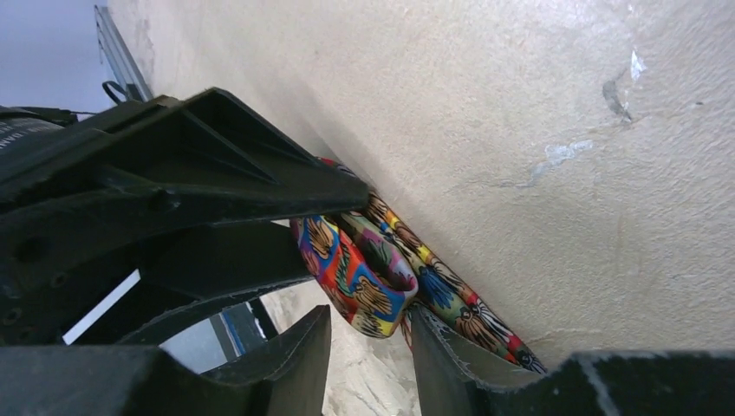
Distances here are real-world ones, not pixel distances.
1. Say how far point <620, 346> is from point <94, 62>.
82.0 cm
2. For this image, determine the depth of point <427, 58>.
13.5 cm
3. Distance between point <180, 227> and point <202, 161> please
3.1 cm
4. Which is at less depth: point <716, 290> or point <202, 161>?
point <716, 290>
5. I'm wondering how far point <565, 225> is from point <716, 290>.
3.6 cm
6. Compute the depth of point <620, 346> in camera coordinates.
10.4 cm
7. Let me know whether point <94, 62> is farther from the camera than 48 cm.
yes
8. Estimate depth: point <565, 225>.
10.9 cm
